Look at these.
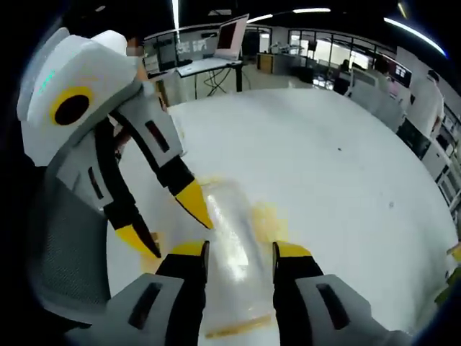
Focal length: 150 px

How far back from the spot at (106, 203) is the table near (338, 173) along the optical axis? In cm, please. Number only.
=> 19.7
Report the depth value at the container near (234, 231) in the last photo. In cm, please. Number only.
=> 22.1
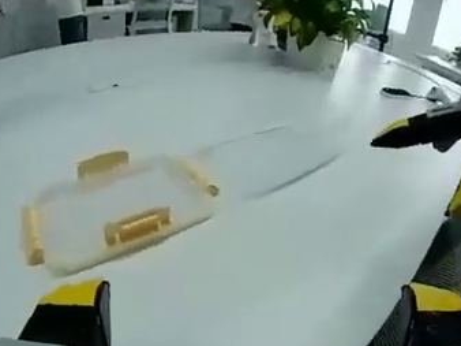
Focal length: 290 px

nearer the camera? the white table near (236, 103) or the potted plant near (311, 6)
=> white table
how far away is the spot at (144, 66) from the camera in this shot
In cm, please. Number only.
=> 67.5
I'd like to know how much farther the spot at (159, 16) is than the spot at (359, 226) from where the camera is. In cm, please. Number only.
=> 252.2
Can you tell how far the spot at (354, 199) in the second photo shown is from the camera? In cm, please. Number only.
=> 32.3
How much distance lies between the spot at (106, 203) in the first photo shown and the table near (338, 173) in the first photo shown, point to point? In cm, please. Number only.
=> 39.0
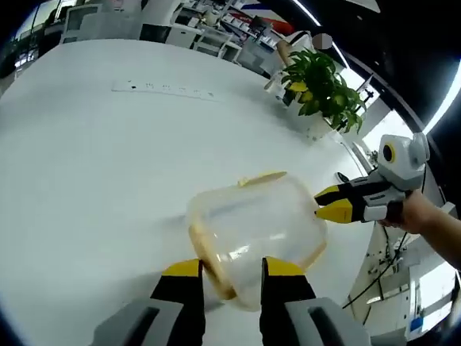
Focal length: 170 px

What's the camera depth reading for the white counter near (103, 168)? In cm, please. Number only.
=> 16.9
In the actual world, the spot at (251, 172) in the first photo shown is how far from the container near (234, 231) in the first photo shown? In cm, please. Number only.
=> 12.4
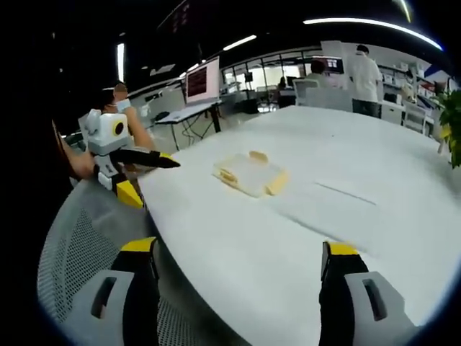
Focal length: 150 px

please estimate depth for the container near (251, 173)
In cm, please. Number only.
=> 35.9
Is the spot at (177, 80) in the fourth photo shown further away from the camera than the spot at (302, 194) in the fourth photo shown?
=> Yes.
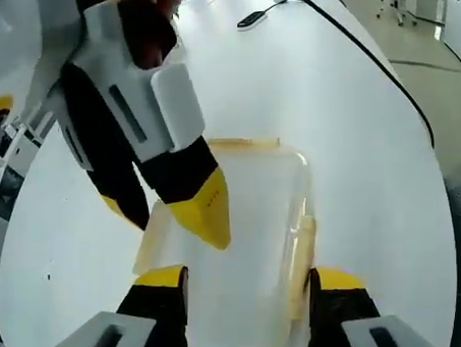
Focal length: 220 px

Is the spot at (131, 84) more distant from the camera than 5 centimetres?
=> Yes.
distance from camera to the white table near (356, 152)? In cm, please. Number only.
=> 20.5
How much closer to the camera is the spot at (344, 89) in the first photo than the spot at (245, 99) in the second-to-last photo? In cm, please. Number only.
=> 199.4
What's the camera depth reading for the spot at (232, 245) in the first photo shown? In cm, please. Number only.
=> 20.7
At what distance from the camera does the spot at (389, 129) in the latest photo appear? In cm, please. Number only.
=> 20.3
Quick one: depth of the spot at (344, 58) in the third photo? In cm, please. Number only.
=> 381.2
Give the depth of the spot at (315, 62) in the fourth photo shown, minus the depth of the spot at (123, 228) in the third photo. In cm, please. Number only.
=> 153.9
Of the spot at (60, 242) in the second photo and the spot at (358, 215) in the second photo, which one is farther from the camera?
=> spot at (358, 215) in the second photo
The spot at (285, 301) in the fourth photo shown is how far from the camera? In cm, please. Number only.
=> 12.6
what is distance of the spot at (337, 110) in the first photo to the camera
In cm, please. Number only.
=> 53.5
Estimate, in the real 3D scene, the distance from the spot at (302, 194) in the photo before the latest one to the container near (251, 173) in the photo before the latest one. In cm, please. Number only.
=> 13.4
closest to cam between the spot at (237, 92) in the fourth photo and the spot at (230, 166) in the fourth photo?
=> spot at (230, 166) in the fourth photo
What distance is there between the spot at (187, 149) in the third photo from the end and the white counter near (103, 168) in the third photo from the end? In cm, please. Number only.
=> 13.4
